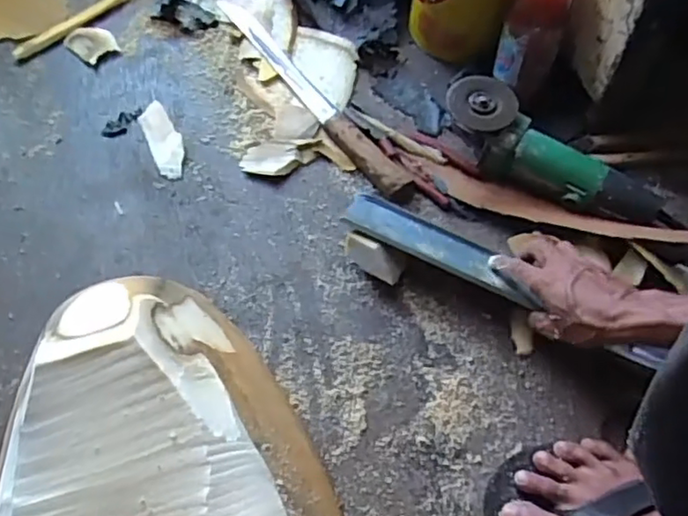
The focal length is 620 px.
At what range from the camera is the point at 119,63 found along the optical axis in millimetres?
879

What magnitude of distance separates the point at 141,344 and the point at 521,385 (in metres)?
0.395

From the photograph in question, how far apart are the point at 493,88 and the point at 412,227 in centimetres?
19.5

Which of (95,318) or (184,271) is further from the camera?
(184,271)

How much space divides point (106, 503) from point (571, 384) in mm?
467

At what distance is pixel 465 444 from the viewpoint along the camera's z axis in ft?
2.116

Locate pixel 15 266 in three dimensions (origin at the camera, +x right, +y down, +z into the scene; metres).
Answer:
(-0.395, 0.010, 0.725)

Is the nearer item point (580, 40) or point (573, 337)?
point (573, 337)

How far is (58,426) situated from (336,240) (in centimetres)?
37.0

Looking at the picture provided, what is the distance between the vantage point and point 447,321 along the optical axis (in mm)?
702

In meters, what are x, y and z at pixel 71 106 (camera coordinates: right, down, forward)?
(-0.380, -0.212, 0.836)

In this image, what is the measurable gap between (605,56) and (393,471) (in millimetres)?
517

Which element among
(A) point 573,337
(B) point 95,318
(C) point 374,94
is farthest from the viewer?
(C) point 374,94

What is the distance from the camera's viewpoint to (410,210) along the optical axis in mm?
783

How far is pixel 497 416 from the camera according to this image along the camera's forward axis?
2.164 ft

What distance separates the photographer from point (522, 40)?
2.469 feet

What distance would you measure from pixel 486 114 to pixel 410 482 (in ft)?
1.361

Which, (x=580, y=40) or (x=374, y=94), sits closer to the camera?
(x=580, y=40)

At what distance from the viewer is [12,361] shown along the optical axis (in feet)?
2.197

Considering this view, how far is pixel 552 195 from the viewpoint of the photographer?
745 millimetres

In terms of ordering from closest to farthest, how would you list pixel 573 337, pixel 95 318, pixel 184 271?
pixel 95 318 → pixel 573 337 → pixel 184 271

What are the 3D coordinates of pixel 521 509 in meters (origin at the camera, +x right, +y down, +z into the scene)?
(0.161, 0.229, 0.596)

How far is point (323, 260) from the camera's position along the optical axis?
2.402 ft
